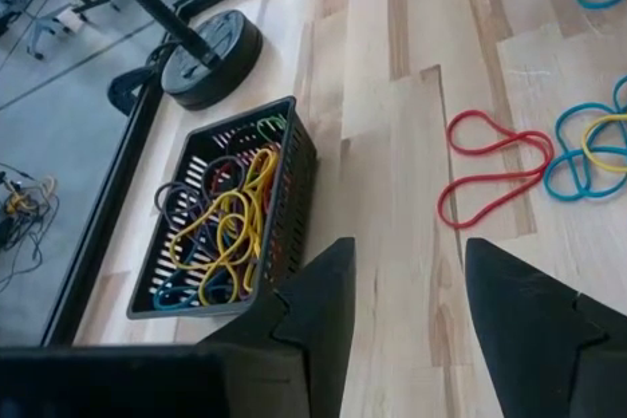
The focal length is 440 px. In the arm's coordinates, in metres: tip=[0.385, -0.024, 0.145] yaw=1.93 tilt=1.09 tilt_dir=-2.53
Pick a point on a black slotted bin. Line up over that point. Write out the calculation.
Black slotted bin: at (229, 135)
Going straight down, the gripper lands at: (519, 384)
Gap right in the image ≈ -0.178 m
Gap up in the image ≈ 0.194 m
Image right, in the arm's axes = (cos(yaw), sin(yaw)) = (cos(1.93), sin(1.93)) = (-0.352, 0.936)
Image up, in the arm's axes = (-sin(yaw), cos(yaw)) = (-0.936, -0.352)
Move = gap right × image right + gap up × image up = -0.178 × (-0.352, 0.936) + 0.194 × (-0.936, -0.352) = (-0.119, -0.235) m
Target = tip + move = (0.385, -0.024) + (-0.119, -0.235) = (0.266, -0.259) m
Distance to move = √((-0.119)² + (-0.235)²) = 0.263 m
Lined up already (within 0.02 m)? 0.263 ≥ 0.02, so no
